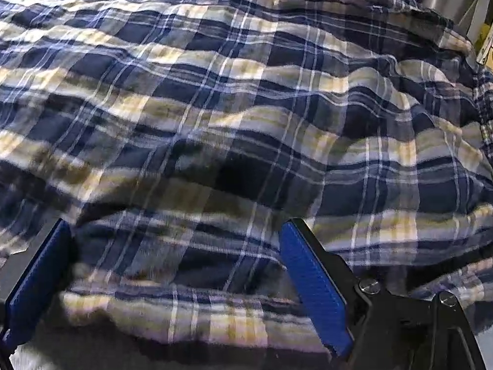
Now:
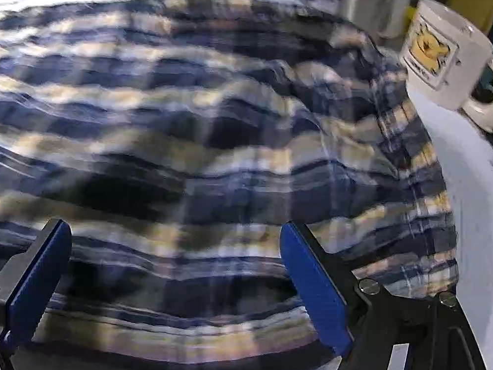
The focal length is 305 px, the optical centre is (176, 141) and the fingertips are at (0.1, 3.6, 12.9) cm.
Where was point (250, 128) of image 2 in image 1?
[376, 119]
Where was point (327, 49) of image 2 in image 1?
[433, 50]
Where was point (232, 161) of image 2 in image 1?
[362, 150]
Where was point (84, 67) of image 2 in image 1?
[189, 28]
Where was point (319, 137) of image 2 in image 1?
[442, 135]
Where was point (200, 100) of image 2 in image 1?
[324, 83]
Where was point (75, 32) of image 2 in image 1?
out of view
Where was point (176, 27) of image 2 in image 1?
[285, 2]
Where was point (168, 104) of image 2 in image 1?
[294, 80]
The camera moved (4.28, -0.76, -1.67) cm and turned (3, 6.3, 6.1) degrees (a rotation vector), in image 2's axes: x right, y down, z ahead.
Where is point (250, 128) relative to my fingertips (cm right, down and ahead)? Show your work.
In image 1: (376, 119)
Lens distortion: too large to triangulate
Estimated depth ≈ 14.8 cm
Right of the camera = (x − centre x) × depth / focal length = (250 − 176) × 14.8 / 305 = 3.6 cm
Down from the camera = (y − centre y) × depth / focal length = (128 − 141) × 14.8 / 305 = -0.6 cm
From the fingertips = (right, down, depth) − fingertips = (3.6, -0.6, 14.8) − (0.1, 3.6, 12.9) = (3.5, -4.2, 1.9) cm
Between the fingers? no
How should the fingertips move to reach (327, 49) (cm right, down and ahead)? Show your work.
In image 1: (433, 50)
Lens distortion: too large to triangulate
Estimated depth ≈ 17.1 cm
Right of the camera ≈ 9.7 cm
Down from the camera ≈ -5.9 cm
From the fingertips = (right, down, depth) − fingertips = (9.7, -5.9, 17.1) − (0.1, 3.6, 12.9) = (9.6, -9.5, 4.2) cm
Between the fingers? no
